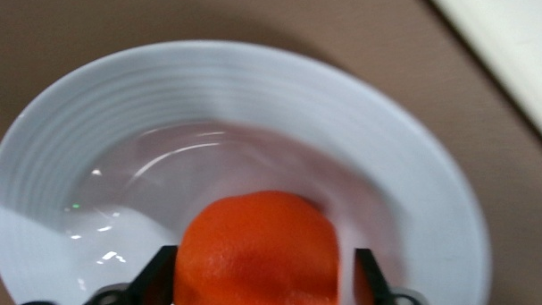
1. Determine whether the plate at (x=268, y=101) is within 20 cm of the end-effector fingertips.
yep
